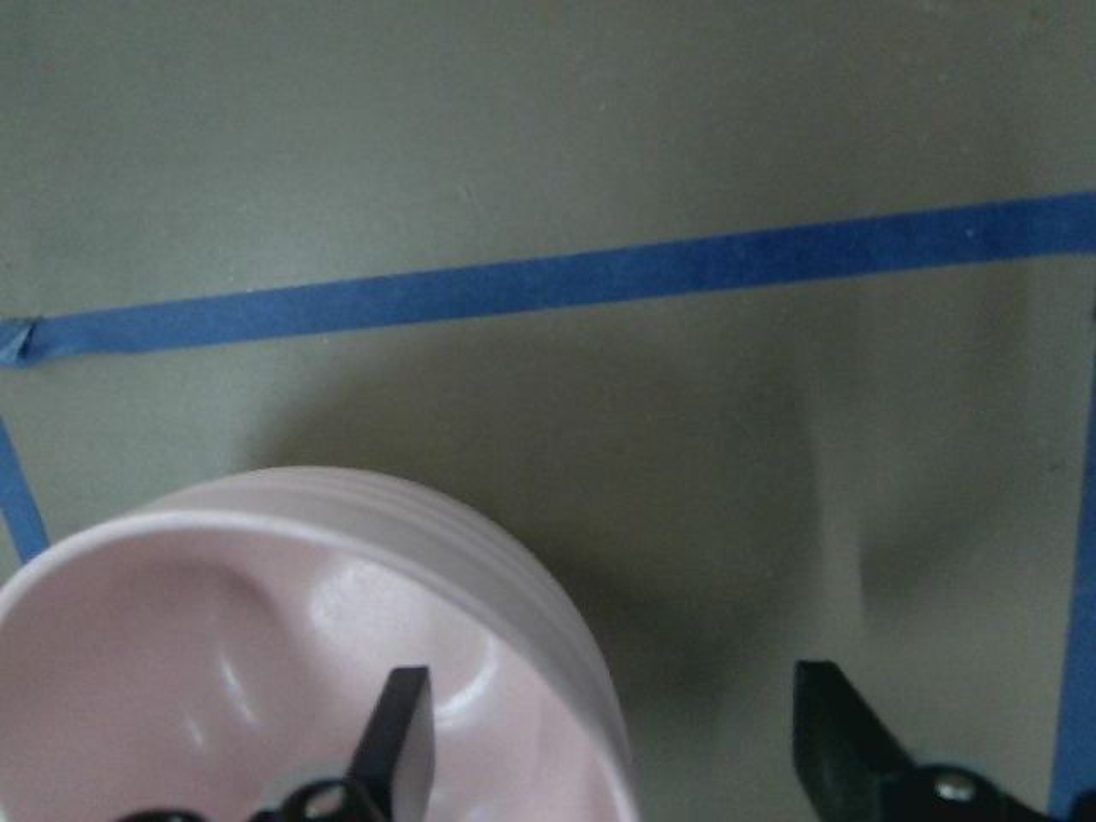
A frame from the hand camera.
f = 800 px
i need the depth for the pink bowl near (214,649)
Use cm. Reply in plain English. The pink bowl near (214,649) has a depth from the camera of 17.8 centimeters.
